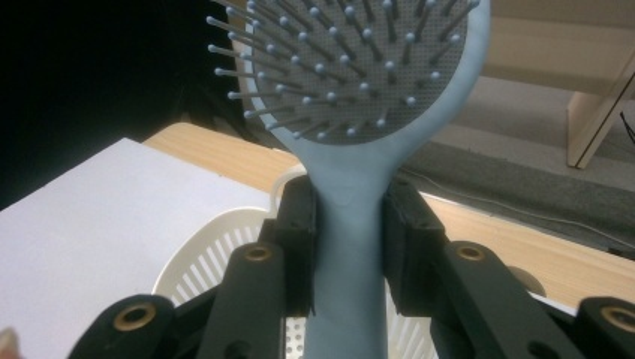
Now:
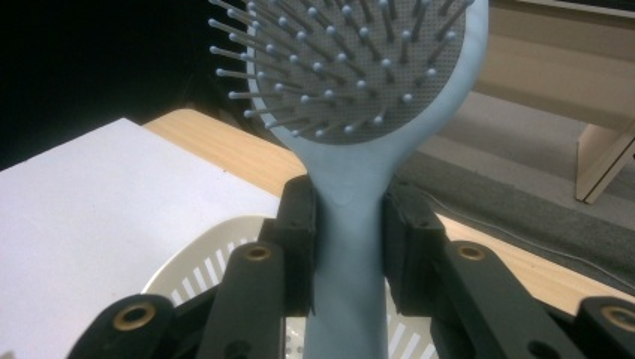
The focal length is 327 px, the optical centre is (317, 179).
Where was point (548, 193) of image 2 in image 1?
[541, 163]
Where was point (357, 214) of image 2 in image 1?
moved
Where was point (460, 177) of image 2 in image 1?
[454, 156]
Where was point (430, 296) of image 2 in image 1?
on the gripper
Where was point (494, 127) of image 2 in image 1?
[484, 104]
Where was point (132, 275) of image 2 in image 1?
[149, 273]
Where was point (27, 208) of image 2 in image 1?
[52, 226]
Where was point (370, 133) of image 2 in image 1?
moved
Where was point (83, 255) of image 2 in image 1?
[105, 260]
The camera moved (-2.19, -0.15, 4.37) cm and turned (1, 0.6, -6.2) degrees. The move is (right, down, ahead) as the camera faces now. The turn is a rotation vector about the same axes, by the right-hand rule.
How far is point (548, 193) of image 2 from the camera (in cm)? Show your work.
Same point in image 1: (541, 163)
Lens distortion: small
Corrected for the turn = (541, 163) rotated by (-1, -0.6, 6.2) degrees = (536, 193)
Shift in x = 536 − 548 = -12 px
Pixels from centre = 536 − 317 = 219 px
Depth = (focal length × move right − pixels from centre × move ahead) ÷ shift = (327 × (-2.19) − 219 × 4.37) ÷ (-12) = (-716.13 − 957.03) ÷ (-12) = -1673.16 ÷ (-12) = 139.4 cm
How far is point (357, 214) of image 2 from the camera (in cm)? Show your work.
Same point in image 1: it moved, so can't triangulate
Estimated depth ≈ 8.9 cm
